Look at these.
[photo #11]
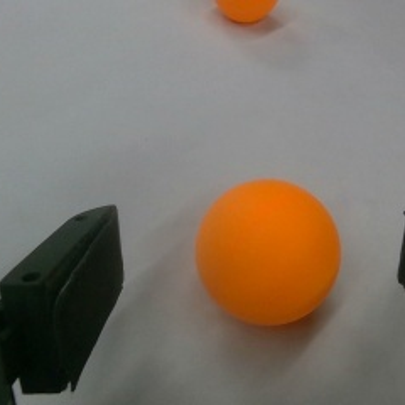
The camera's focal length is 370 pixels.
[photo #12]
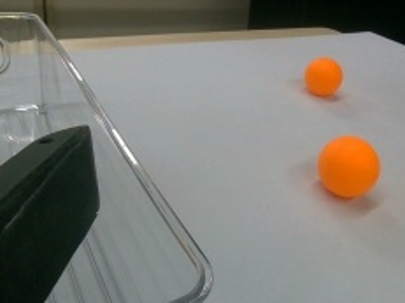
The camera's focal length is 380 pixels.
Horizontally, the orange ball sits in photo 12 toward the right.
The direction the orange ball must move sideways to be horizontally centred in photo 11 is left.
